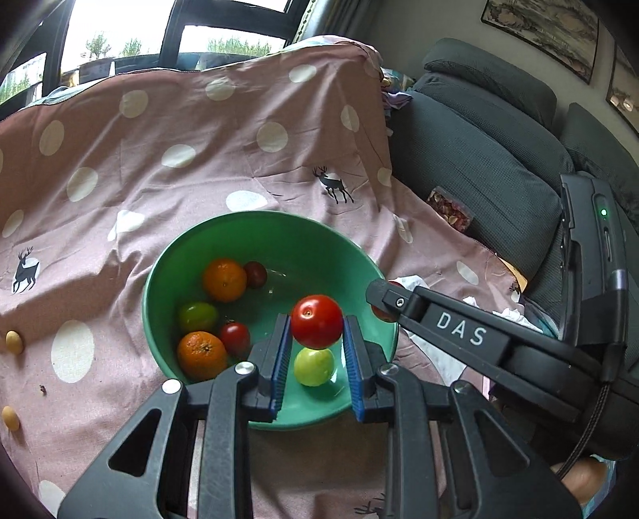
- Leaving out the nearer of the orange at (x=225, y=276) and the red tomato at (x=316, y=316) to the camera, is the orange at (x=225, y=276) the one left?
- Yes
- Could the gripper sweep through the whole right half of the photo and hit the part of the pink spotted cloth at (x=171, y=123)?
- No
